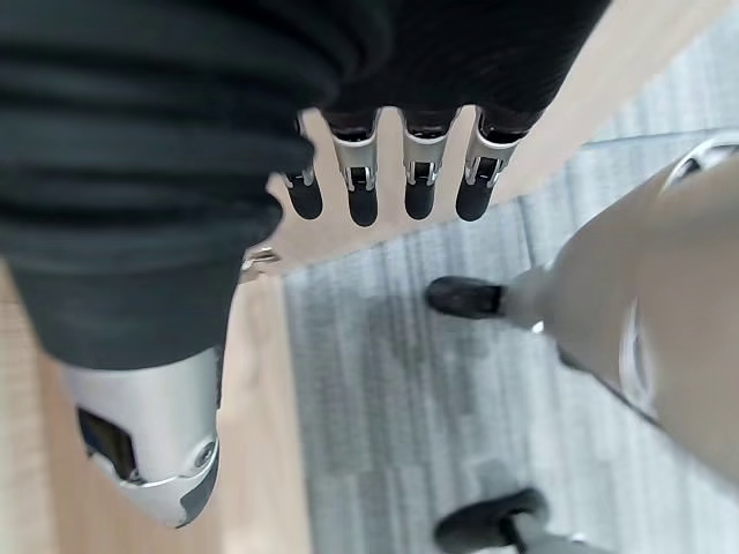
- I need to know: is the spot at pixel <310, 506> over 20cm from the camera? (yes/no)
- Yes.
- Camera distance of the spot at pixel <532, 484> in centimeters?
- 58.6cm.
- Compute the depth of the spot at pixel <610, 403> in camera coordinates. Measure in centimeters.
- 59.1cm.
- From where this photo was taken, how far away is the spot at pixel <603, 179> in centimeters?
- 59.2cm.
